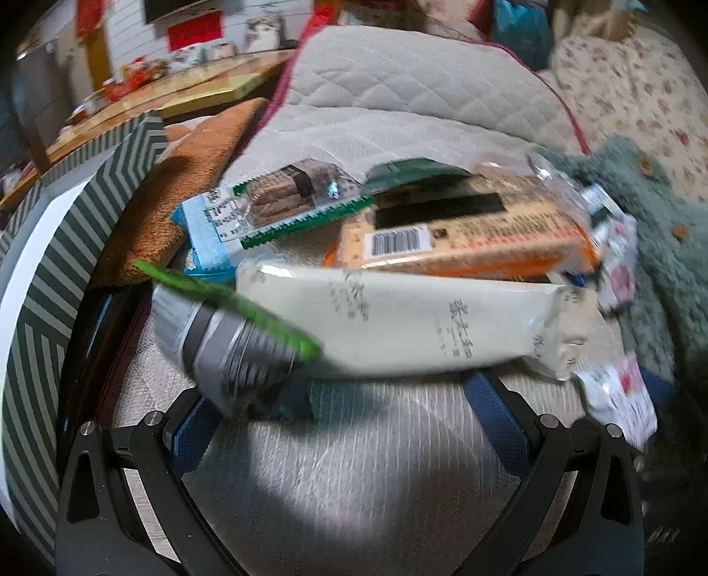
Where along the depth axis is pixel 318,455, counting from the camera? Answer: 0.084 meters.
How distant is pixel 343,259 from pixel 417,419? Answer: 0.068 meters.
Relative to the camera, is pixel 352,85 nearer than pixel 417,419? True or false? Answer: False.
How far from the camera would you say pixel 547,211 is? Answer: 0.088 meters.
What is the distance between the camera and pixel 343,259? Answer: 0.107 meters.
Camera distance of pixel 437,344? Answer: 0.087 meters.
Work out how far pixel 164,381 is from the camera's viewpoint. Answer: 0.097 meters.
